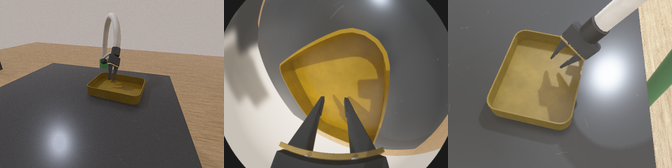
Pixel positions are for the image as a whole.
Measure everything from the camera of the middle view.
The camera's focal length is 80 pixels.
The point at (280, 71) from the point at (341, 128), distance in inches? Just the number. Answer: 10.6
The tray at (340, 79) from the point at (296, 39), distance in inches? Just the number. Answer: 5.3
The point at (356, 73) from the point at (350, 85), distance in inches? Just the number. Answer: 1.0
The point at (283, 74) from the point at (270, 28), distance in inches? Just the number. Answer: 9.5
